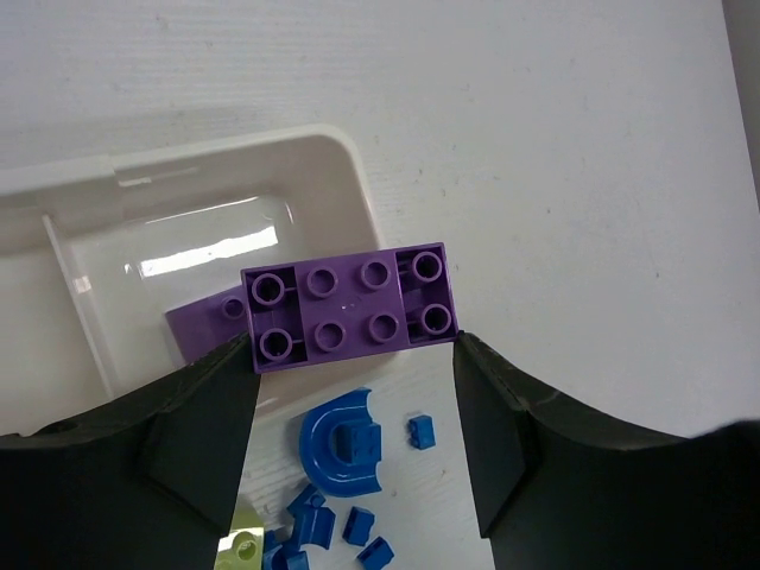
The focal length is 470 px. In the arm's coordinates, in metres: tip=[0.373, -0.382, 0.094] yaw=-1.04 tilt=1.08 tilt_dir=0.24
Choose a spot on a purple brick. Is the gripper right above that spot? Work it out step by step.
Purple brick: at (341, 308)
Spot straight below the gripper: (364, 342)
Gap right in the picture ≈ -0.010 m
Gap up in the picture ≈ 0.011 m
Picture right, in the arm's axes = (cos(yaw), sin(yaw)) = (cos(-1.04), sin(-1.04)) = (0.506, -0.862)
Picture up, in the arm's axes = (-sin(yaw), cos(yaw)) = (0.862, 0.506)
Move = gap right · picture right + gap up · picture up = -0.010 · (0.506, -0.862) + 0.011 · (0.862, 0.506) = (0.004, 0.014) m
Goal = tip + move = (0.373, -0.382) + (0.004, 0.014) = (0.377, -0.368) m
Distance to move = √(0.004² + 0.014²) = 0.015 m
Lined up (within 0.02 m)? 0.015 < 0.02, so yes
